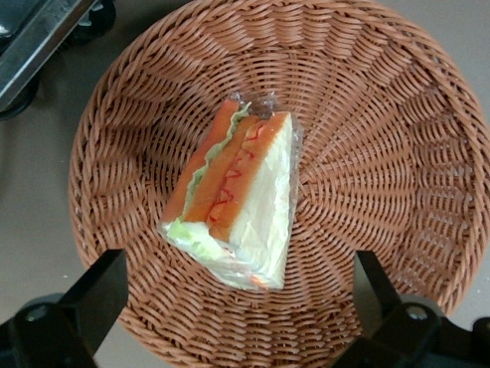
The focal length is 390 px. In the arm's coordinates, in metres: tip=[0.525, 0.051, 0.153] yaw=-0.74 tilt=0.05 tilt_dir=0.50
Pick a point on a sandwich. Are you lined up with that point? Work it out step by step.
Sandwich: pixel (241, 194)
Spot straight below the gripper: (246, 233)
Offset right in the picture ≈ -0.003 m
Offset up in the picture ≈ 0.016 m
Picture right, in the arm's axes = (cos(yaw), sin(yaw)) = (cos(-0.74), sin(-0.74)) = (0.738, -0.674)
Picture up, in the arm's axes = (-sin(yaw), cos(yaw)) = (0.674, 0.738)
Move = offset right × picture right + offset up × picture up = -0.003 × (0.738, -0.674) + 0.016 × (0.674, 0.738) = (0.009, 0.014) m
Goal = tip + move = (0.525, 0.051) + (0.009, 0.014) = (0.534, 0.065) m
Distance to move = √(0.009² + 0.014²) = 0.017 m
Lined up (within 0.02 m)? 0.017 < 0.02, so yes
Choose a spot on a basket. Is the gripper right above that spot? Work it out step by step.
Basket: pixel (389, 140)
Spot straight below the gripper: (246, 233)
Offset right in the picture ≈ 0.105 m
Offset up in the picture ≈ 0.030 m
Picture right, in the arm's axes = (cos(yaw), sin(yaw)) = (cos(-0.74), sin(-0.74)) = (0.738, -0.674)
Picture up, in the arm's axes = (-sin(yaw), cos(yaw)) = (0.674, 0.738)
Move = offset right × picture right + offset up × picture up = 0.105 × (0.738, -0.674) + 0.030 × (0.674, 0.738) = (0.098, -0.049) m
Goal = tip + move = (0.525, 0.051) + (0.098, -0.049) = (0.623, 0.002) m
Distance to move = √(0.098² + (-0.049)²) = 0.110 m
Lined up (within 0.02 m)? 0.110 ≥ 0.02, so no
